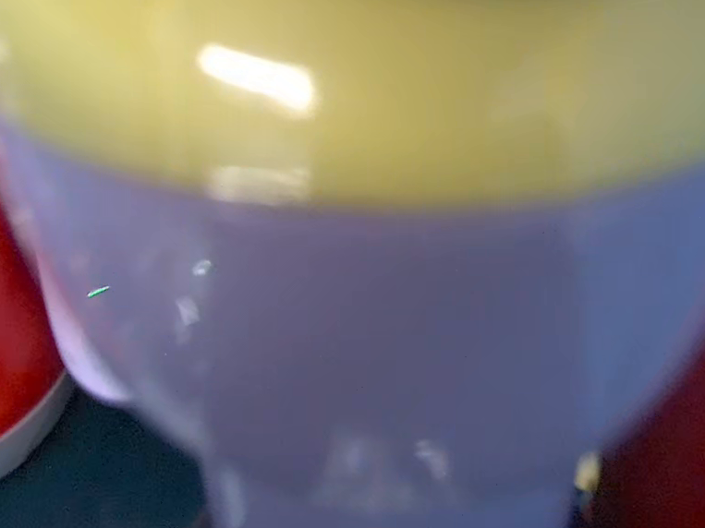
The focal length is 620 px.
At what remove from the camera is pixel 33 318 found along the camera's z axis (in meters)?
0.116

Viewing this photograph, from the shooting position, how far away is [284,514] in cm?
6.2

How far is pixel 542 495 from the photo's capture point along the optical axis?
0.208 feet

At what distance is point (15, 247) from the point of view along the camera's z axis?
110mm

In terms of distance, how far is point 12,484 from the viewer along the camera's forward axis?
12.3cm
